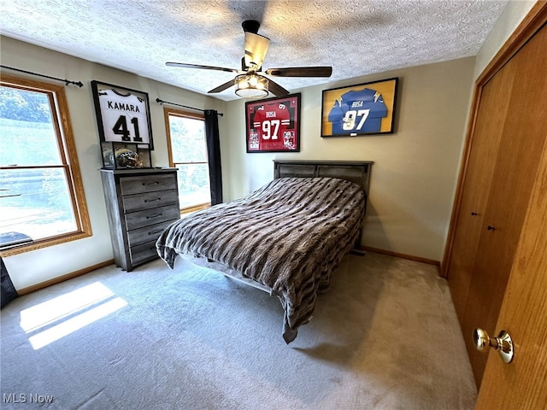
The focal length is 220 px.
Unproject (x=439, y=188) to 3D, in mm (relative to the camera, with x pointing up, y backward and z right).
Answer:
(198, -2627, 1975)

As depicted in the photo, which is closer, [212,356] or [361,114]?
[212,356]

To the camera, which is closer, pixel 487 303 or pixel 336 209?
pixel 487 303

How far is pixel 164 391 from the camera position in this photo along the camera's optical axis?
1.31m

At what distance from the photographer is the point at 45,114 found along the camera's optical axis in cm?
226

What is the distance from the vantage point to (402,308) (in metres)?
1.99

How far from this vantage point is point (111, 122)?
2.65 metres

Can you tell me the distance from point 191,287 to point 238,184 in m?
2.44

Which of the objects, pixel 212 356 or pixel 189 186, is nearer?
pixel 212 356

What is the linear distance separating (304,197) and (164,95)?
8.26 ft

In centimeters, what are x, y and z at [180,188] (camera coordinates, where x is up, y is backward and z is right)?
(28, -373, -157)

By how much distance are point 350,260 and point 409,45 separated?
7.92 feet

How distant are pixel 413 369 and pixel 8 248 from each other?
3563mm

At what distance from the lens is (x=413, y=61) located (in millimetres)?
2467

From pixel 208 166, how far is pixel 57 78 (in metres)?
2.15

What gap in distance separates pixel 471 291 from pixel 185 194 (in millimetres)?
3781

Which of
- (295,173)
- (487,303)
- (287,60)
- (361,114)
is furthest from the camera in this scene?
(295,173)

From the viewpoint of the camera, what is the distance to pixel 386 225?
119 inches

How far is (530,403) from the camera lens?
0.43 m

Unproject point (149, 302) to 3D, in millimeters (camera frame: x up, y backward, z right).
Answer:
(-927, -2094, -1170)

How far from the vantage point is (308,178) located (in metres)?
3.19

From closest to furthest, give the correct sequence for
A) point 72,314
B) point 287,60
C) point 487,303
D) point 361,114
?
point 487,303 < point 72,314 < point 287,60 < point 361,114

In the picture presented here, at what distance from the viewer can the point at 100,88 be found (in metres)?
2.53
